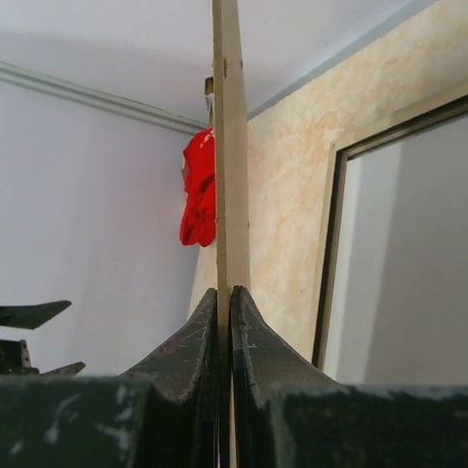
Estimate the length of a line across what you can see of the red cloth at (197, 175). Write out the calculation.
Actual size: about 22.8 cm
Opposite edges: (197, 134), (197, 243)
Size in pixels = 243 - 134 = 109 px
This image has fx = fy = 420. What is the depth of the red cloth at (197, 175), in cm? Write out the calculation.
Depth = focal length * actual size / size in pixels = 420 * 22.8 / 109 = 87.9 cm
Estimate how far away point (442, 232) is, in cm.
34.9
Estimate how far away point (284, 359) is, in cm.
8.5
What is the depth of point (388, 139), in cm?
42.7
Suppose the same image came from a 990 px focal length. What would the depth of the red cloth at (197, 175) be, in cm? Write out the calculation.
Depth = focal length * actual size / size in pixels = 990 * 22.8 / 109 = 207.1 cm
